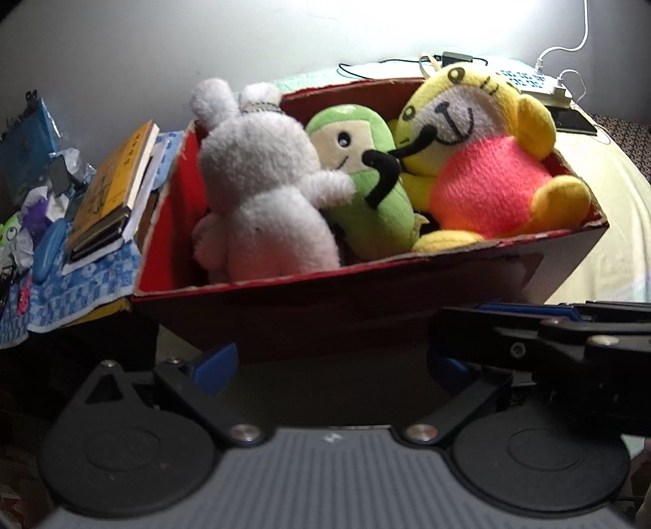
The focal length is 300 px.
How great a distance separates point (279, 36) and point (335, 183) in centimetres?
52.9

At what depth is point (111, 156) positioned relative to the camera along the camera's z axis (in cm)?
46.7

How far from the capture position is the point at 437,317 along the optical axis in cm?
10.6

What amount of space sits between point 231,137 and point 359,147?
0.282ft

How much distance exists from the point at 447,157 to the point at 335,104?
0.384 feet

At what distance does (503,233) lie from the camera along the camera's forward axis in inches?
6.73

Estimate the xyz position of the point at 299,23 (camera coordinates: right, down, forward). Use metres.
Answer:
(-0.073, -0.496, 0.455)

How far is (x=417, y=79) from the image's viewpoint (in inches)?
9.10

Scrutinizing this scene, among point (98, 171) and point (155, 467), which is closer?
point (155, 467)

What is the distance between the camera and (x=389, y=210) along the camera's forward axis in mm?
189

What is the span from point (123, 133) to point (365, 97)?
655 millimetres

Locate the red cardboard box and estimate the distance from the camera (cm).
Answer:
(366,309), 17.3 cm

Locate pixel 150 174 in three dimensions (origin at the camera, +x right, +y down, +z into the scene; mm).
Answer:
(-326, -169, 442)

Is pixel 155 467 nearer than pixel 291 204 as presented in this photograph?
Yes

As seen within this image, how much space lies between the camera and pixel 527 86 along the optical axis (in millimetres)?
401

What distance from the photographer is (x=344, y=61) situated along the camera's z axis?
54.5 centimetres

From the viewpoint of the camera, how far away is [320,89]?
0.236m

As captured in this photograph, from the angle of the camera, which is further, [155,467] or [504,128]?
[504,128]
